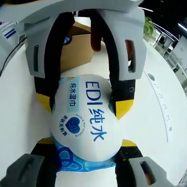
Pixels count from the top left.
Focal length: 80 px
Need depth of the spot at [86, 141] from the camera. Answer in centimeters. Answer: The spot at [86, 141] sits about 6.5 centimeters away.
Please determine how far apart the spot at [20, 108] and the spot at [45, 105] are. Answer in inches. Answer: I get 4.0 inches.
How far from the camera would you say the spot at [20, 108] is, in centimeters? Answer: Somewhere near 12.4 centimeters.
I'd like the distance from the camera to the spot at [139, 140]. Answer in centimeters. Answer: 13.8 centimeters, roughly.
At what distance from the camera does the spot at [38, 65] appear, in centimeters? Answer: The camera is 6.1 centimeters from the spot at [38, 65].
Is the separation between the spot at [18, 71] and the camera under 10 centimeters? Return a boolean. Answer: False
